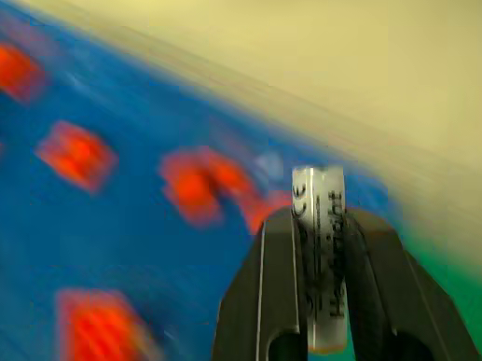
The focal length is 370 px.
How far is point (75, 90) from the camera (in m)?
0.25
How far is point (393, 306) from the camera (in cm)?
6.0
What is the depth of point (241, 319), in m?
0.06
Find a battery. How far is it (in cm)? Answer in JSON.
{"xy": [320, 247], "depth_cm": 8.9}
